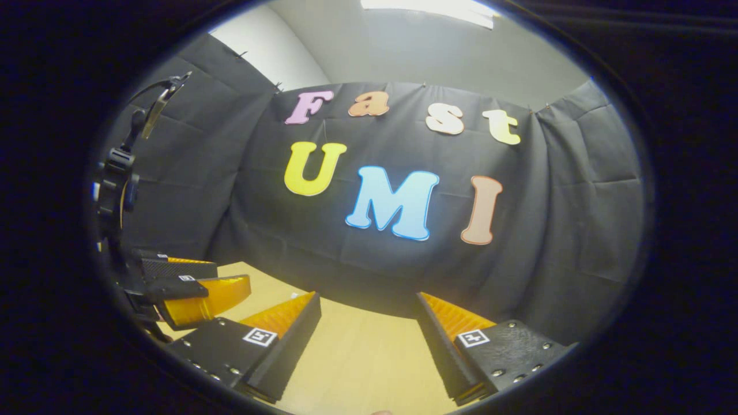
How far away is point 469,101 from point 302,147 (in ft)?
3.226

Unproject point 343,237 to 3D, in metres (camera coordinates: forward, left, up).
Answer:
(0.756, 0.113, -0.117)

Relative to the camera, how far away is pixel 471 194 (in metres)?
0.656

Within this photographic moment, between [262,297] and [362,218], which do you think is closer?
[262,297]

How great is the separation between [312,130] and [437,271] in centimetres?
99.7

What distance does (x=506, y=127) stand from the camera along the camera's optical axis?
674 mm

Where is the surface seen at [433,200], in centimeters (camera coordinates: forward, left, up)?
(69.2, -24.8, 5.6)

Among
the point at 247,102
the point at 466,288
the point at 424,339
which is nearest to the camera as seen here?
the point at 424,339

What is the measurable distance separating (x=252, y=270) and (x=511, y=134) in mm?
1503

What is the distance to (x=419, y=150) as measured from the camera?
0.752m

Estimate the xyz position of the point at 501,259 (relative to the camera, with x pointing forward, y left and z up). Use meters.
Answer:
(0.596, -0.536, -0.214)

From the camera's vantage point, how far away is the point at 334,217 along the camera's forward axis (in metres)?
0.779

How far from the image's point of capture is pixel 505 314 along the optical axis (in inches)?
21.12

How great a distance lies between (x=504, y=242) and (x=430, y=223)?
33.8 centimetres

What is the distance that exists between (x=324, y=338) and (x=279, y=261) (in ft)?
1.701

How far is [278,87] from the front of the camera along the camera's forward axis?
40.52 inches

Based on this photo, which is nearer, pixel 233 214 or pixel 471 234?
pixel 471 234

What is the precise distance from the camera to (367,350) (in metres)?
0.383

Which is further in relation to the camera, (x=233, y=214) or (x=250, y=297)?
(x=233, y=214)

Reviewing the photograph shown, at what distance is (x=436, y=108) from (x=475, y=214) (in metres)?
0.657

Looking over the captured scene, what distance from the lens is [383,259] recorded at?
2.313 ft

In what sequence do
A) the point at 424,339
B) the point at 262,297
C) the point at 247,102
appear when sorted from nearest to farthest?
1. the point at 424,339
2. the point at 262,297
3. the point at 247,102

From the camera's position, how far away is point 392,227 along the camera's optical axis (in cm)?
72.0
